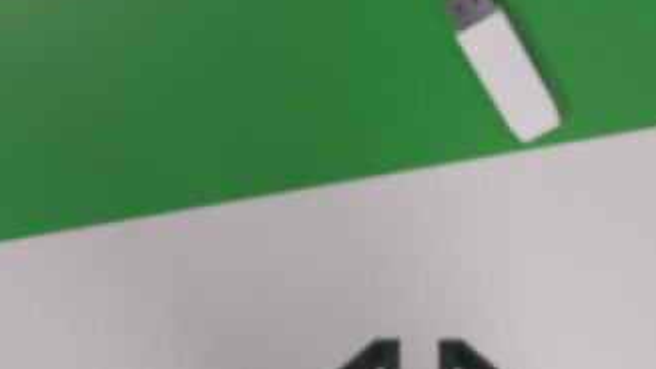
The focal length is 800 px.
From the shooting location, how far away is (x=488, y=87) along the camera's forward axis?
231mm

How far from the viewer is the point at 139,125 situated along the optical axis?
0.256 m

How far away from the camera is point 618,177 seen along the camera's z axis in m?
0.249

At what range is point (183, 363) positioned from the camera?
0.300 metres
